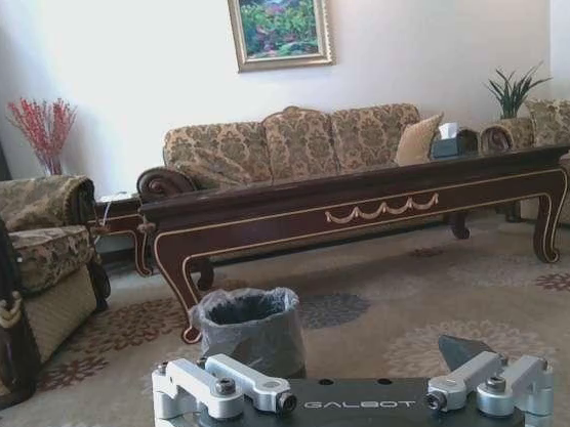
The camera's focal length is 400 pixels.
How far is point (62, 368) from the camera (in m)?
1.314
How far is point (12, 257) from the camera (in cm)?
115.9
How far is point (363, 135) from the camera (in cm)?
306.5
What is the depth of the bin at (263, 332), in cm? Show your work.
True span ≈ 21.2 cm
Opposite edges: (201, 334), (301, 331)
Apparent span = sqrt((301 - 201)^2 + (334 - 331)^2) = 100 px
Distance from the camera = focal length * true span / apparent span = 400 * 21.2 / 100 = 84.8 cm
